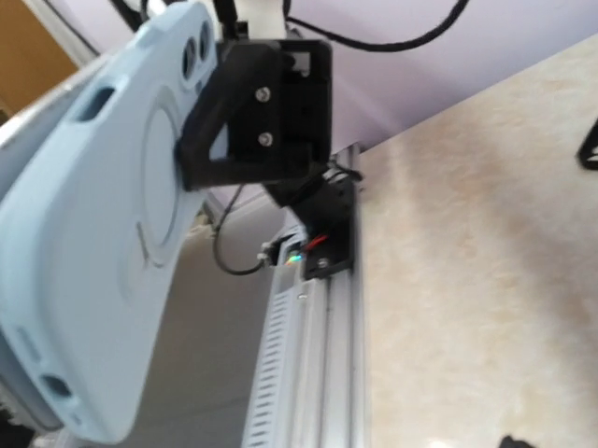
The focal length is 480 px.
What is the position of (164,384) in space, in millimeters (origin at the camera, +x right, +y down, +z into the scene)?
(-164, 202, 574)

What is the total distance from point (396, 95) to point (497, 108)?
0.583 feet

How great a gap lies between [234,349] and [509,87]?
20.37 inches

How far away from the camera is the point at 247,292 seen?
2.063ft

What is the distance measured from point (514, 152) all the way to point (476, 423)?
0.33 meters

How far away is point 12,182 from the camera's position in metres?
0.09

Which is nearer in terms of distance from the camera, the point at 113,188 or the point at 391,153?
the point at 113,188

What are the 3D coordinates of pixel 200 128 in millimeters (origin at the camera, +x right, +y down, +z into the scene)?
(-34, -34, 167)

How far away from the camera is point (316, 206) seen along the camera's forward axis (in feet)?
1.94

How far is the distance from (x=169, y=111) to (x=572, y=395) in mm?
302

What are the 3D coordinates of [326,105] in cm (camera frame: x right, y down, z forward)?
(1.5, -5.7, 22.7)

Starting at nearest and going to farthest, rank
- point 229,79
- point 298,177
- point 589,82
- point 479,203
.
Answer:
1. point 229,79
2. point 298,177
3. point 479,203
4. point 589,82

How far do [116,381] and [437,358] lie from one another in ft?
1.05

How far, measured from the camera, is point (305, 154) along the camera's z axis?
22.9cm

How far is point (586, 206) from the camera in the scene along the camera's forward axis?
1.286ft

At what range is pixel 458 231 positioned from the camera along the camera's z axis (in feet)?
1.56

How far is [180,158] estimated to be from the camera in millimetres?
161

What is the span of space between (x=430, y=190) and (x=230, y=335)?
0.30 metres

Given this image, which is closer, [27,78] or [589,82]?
[589,82]

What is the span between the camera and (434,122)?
0.69 metres

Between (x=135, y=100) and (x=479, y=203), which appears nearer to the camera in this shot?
(x=135, y=100)

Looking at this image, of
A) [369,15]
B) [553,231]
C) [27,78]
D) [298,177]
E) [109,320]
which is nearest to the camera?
[109,320]

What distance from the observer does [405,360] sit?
0.39m
